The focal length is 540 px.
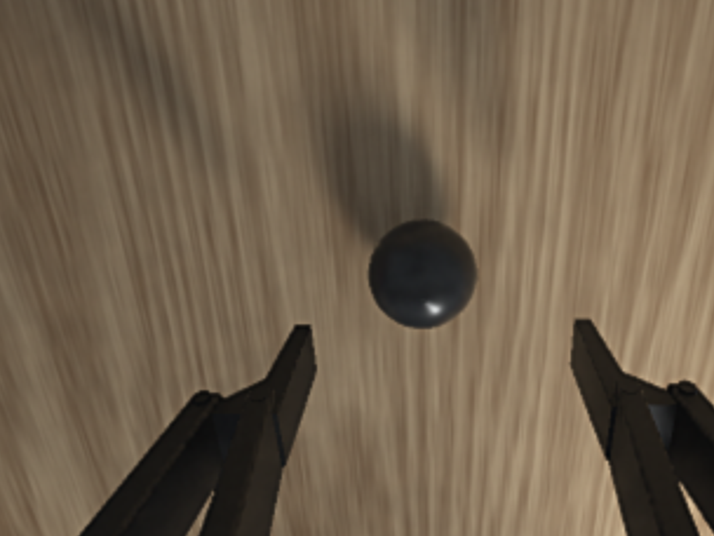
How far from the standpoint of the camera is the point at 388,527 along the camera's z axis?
282 millimetres

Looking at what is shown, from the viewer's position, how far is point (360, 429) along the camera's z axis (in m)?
0.26

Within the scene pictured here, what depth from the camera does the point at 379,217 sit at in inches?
8.24

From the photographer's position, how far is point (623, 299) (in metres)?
0.21

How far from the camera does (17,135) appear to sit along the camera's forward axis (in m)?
0.21

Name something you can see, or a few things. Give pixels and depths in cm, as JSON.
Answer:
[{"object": "ball", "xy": [421, 273], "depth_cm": 17.6}]

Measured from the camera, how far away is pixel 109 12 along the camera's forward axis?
0.614ft
